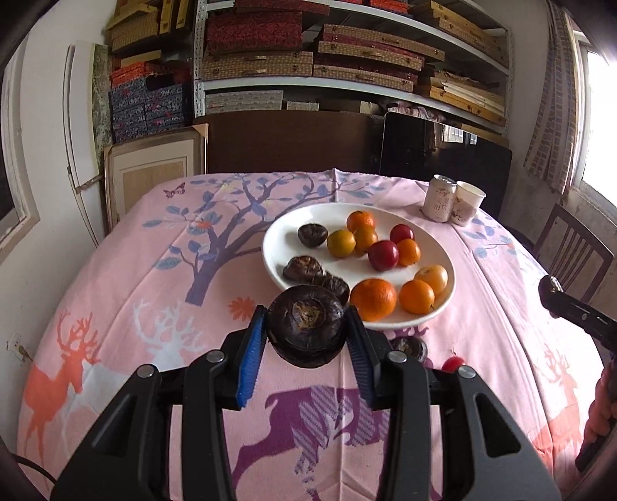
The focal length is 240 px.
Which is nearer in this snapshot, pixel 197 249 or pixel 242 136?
pixel 197 249

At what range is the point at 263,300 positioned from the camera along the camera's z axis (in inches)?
10.22

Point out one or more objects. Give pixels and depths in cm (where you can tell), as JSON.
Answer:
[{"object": "small red tomato", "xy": [453, 362], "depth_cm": 17.5}, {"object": "white plate", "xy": [278, 238], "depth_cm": 32.2}, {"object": "dark brown wrinkled fruit", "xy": [307, 325], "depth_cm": 10.5}, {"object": "wooden chair", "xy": [571, 250]}]

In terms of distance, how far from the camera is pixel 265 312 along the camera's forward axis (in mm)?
113

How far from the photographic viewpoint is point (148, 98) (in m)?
0.873

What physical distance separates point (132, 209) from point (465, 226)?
73.9cm

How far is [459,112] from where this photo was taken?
968mm

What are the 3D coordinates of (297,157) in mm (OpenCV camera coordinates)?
(-35, -468, 1086)

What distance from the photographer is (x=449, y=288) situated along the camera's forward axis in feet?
0.795

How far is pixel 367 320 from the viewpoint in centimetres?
21.6

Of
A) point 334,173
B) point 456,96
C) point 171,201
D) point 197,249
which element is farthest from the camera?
point 456,96

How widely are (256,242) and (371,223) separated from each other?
6.87 inches

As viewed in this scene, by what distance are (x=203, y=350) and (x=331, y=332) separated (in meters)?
0.159

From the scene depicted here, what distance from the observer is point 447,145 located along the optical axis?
1.005m

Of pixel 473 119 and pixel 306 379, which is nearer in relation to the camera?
pixel 306 379

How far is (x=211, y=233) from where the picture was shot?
1.185ft

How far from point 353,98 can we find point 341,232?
114.6cm

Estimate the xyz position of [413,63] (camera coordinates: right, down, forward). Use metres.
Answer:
(0.535, -0.943, 0.796)
